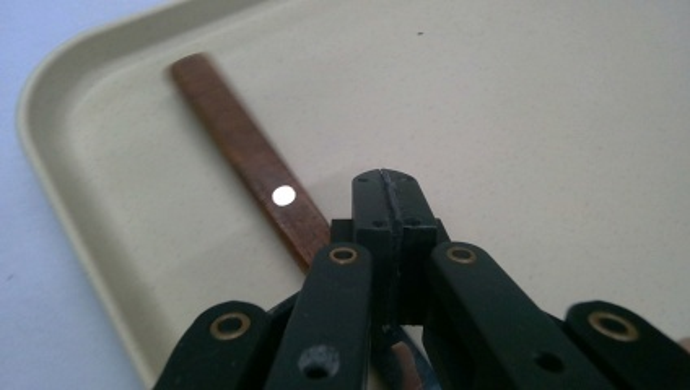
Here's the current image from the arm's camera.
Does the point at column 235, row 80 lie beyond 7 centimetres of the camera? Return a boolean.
true
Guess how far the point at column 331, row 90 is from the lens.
13.5 centimetres
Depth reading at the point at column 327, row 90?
13.5 centimetres
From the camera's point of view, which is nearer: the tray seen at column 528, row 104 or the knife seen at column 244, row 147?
the knife
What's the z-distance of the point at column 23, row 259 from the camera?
10.2 centimetres
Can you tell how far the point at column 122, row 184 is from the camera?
11.1 centimetres
